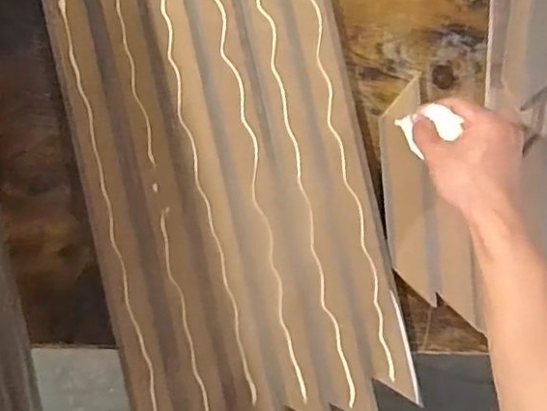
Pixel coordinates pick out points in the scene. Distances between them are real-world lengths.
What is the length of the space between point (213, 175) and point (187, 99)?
0.076 meters

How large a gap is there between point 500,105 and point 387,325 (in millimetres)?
258

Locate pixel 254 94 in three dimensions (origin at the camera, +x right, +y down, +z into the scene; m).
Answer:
(-0.019, -0.107, 0.550)

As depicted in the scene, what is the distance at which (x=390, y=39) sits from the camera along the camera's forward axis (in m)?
0.581

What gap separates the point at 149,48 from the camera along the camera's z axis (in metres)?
0.533

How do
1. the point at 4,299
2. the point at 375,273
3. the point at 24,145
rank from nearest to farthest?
1. the point at 4,299
2. the point at 24,145
3. the point at 375,273

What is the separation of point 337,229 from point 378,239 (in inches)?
1.72

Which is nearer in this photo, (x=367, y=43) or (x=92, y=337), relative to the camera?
(x=92, y=337)

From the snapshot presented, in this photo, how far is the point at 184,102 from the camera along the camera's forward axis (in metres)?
0.535

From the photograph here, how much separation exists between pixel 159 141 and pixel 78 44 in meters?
0.117

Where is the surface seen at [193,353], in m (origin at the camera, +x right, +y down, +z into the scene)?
(-0.074, 0.136, 0.519)

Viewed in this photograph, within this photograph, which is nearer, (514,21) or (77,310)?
(77,310)

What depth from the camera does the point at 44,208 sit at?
0.510 meters

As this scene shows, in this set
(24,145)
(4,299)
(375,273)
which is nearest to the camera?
(4,299)

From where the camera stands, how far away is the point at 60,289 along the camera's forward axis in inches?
20.12

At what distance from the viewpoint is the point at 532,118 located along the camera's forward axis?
0.608m

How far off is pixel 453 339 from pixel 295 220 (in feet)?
0.673

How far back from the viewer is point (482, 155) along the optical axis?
48.5 cm

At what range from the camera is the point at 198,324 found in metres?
0.524

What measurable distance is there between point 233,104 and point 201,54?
5.7 cm

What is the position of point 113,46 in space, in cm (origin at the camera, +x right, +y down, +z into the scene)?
(-15.0, -14.8, 52.7)

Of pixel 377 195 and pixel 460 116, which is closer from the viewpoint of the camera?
pixel 460 116

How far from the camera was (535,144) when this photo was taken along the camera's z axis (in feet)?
1.990
